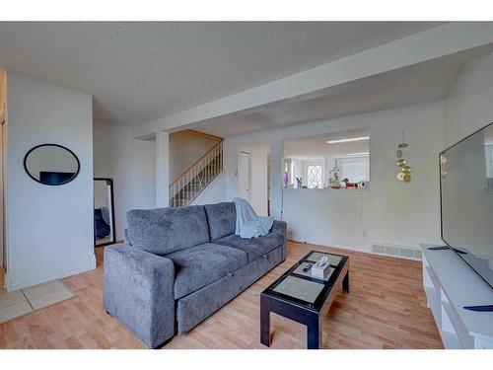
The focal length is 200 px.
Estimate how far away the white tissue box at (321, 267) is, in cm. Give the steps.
Opposite edges: (322, 256), (322, 279)
Physical size ≈ 18.9 cm
Size in pixels = 279 − 256 = 23 px
Distance from the camera = focal length × physical size ÷ size in pixels = 200 × 18.9 ÷ 23 = 164.3 cm
